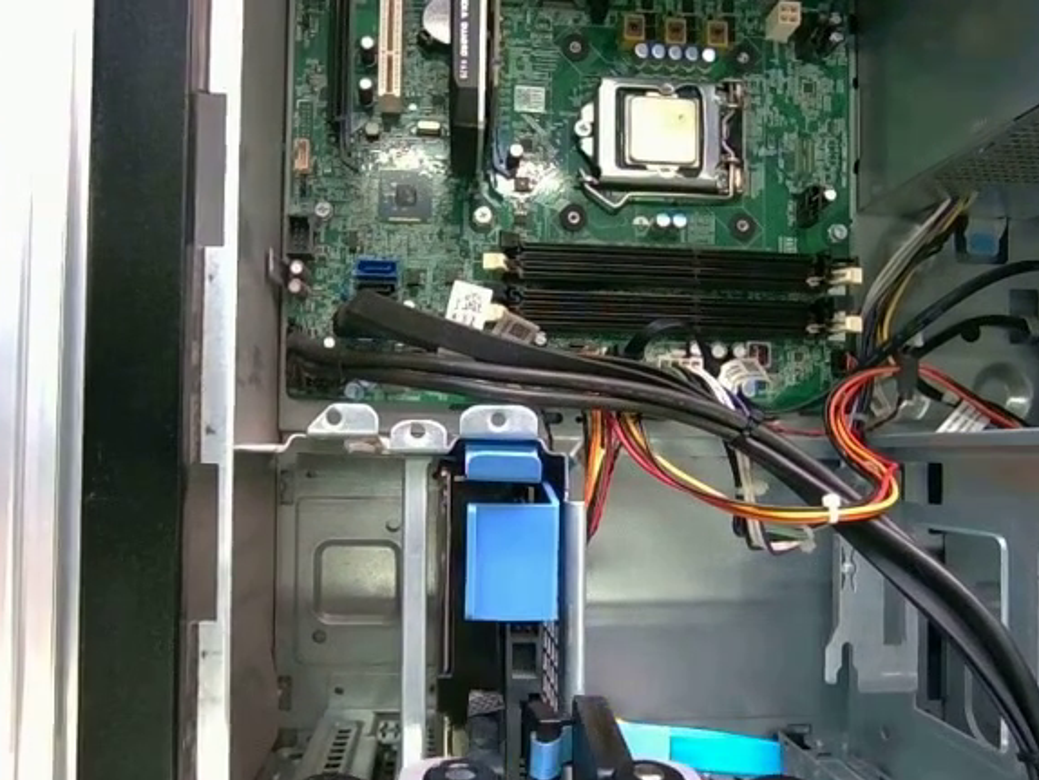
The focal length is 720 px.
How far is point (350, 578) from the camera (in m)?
0.307
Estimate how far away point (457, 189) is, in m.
0.301
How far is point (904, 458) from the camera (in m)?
0.279
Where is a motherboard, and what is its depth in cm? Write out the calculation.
Position in the image: (563, 172)
Edge pixels: (286, 203), (851, 203)
Size in pixels = 851 - 286 = 565 px
True size ≈ 24.6 cm
Depth = focal length · true size / size in pixels = 720 · 24.6 / 565 = 31.3 cm
